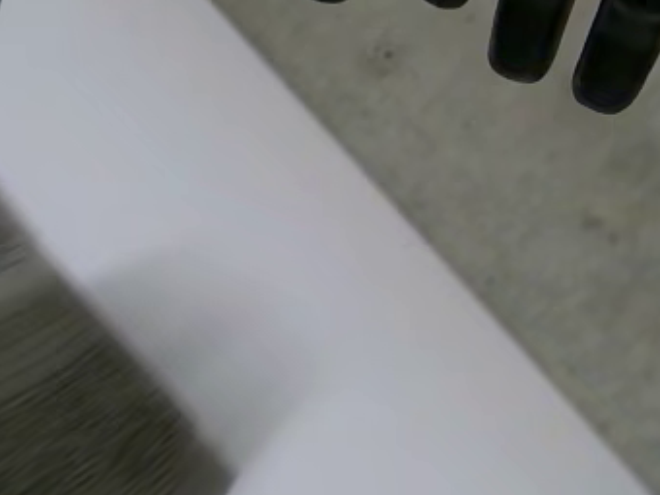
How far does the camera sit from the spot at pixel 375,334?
44.6 centimetres or so.
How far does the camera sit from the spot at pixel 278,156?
52.4 centimetres or so.
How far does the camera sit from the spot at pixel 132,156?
38.3 centimetres or so.
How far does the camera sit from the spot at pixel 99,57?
43.4 centimetres or so.
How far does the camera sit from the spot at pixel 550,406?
58.8 centimetres or so.
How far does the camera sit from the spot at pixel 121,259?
31.6 centimetres or so.
